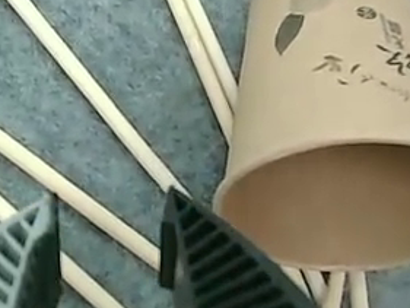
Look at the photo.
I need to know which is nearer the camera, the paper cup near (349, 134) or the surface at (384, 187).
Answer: the paper cup near (349, 134)
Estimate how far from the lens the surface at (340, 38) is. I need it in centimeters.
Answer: 18.0 centimeters
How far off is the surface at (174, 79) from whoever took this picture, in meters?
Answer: 0.222 meters
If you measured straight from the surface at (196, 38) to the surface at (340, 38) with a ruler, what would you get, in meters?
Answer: 0.061 meters
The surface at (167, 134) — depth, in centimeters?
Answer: 21.6 centimeters
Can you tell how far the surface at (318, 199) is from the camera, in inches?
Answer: 8.5 inches
